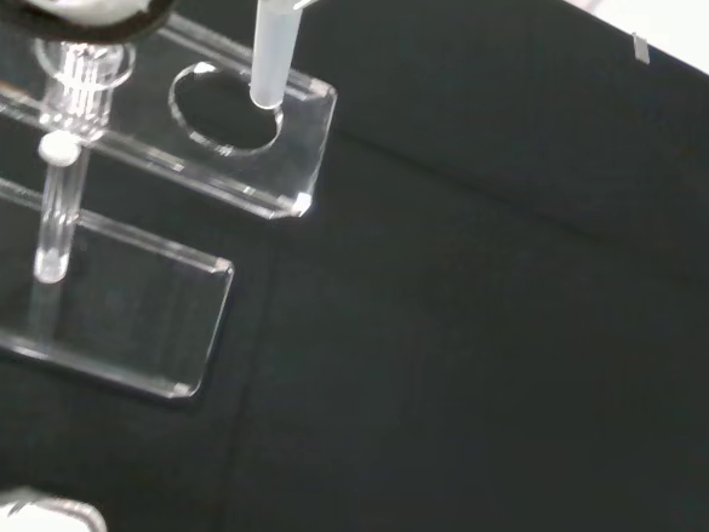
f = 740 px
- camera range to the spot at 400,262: 0.56 m
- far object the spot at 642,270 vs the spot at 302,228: the spot at 642,270
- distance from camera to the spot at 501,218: 0.63 m
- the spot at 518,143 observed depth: 0.69 m
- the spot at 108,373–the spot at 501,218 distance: 0.35 m
